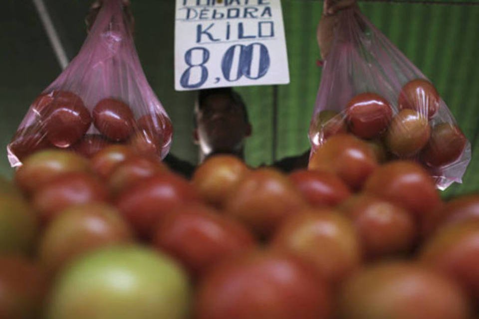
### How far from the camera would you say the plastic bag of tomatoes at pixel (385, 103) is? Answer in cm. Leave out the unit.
94.0

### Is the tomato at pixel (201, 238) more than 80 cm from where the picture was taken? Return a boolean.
False

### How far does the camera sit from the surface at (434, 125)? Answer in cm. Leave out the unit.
96.2

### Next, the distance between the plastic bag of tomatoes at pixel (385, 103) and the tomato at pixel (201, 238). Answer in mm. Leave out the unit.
453

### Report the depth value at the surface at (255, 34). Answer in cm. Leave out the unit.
97.0

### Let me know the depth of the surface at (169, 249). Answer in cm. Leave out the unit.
56.7

